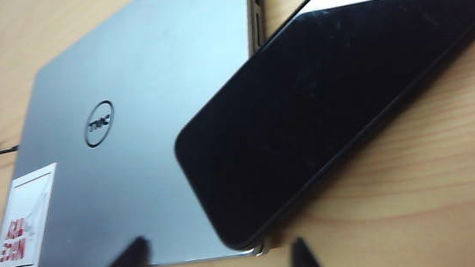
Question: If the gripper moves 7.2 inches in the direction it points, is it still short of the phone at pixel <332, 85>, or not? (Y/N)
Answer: N

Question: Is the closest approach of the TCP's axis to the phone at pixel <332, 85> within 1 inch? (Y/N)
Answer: N

